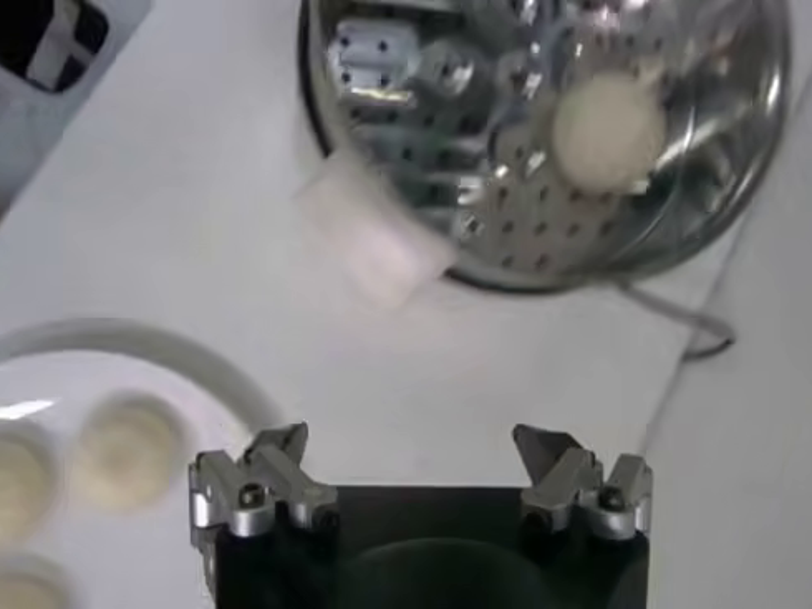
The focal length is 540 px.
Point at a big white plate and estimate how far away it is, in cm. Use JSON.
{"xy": [125, 558], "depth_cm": 41.5}
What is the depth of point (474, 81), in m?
0.354
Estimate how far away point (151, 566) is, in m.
0.419
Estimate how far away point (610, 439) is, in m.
0.514
